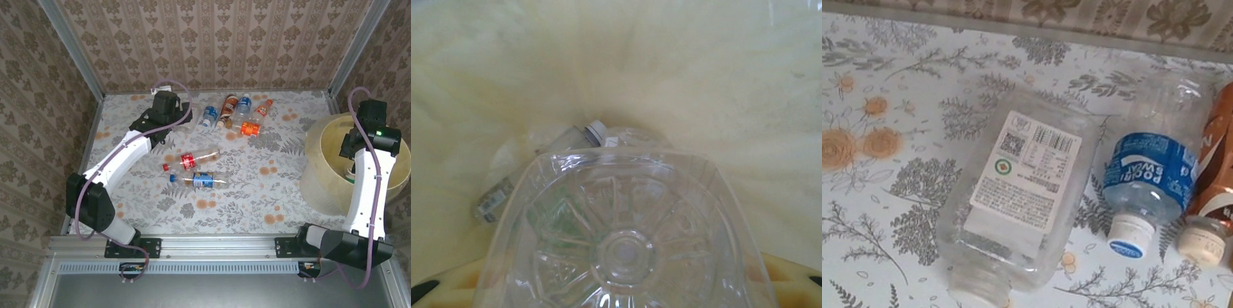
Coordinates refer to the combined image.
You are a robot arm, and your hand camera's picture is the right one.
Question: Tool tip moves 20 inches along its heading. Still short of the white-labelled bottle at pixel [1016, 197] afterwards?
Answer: no

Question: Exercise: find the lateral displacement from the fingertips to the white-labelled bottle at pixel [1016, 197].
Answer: right 0.3 inches

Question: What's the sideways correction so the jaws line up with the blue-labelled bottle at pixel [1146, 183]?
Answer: right 4.0 inches

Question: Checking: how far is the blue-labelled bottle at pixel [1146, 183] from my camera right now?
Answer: 12.4 inches

